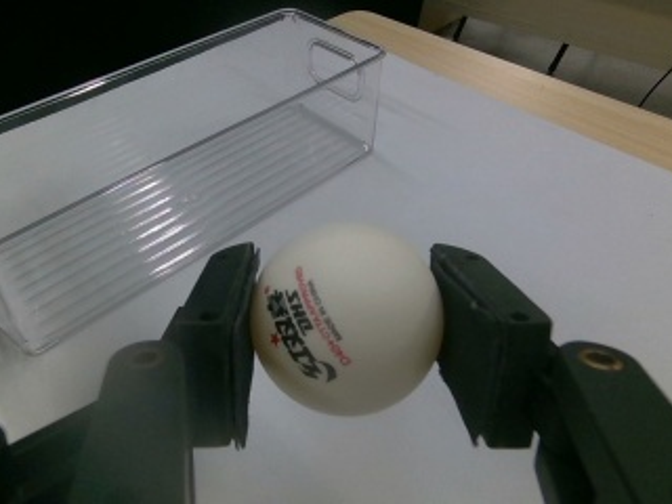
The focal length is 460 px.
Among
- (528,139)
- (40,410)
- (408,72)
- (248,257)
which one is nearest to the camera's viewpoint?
(248,257)

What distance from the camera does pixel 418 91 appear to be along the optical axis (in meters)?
0.383

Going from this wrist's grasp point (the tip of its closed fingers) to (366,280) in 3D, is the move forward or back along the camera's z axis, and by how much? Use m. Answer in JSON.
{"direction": "back", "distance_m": 0.028}

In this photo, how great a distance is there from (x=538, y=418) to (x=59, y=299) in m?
0.248

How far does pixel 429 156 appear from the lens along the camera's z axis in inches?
12.79

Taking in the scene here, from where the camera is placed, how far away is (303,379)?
8.3 centimetres

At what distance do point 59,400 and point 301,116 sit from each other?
0.619 feet

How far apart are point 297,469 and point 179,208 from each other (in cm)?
17.6

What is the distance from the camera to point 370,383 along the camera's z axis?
0.084 metres

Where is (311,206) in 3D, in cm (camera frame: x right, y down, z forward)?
(-1.6, -2.9, 29.2)

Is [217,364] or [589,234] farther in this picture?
[589,234]

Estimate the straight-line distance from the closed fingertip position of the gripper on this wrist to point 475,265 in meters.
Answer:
0.034

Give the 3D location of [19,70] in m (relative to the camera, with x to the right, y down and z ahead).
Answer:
(-0.531, -0.306, 0.723)

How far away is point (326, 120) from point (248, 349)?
21.0 cm

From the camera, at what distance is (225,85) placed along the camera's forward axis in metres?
0.328

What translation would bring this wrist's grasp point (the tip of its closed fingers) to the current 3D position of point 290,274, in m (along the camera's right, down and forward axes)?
(-0.009, -0.002, -0.026)

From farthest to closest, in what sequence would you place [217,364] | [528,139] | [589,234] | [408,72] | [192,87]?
[408,72] > [528,139] > [192,87] > [589,234] > [217,364]

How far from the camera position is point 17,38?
68.6 centimetres

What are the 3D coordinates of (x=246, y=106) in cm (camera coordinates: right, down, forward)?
(-7.1, -11.5, 35.5)

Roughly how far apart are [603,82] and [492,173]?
1.818 meters

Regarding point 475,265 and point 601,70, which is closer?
point 475,265

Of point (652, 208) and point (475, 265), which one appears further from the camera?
point (652, 208)

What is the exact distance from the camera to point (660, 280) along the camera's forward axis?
25.1cm

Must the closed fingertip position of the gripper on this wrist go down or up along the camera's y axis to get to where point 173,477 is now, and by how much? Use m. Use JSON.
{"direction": "down", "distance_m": 0.018}

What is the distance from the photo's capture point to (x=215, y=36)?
0.292 m

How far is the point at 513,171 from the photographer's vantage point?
1.026ft

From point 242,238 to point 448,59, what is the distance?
313 millimetres
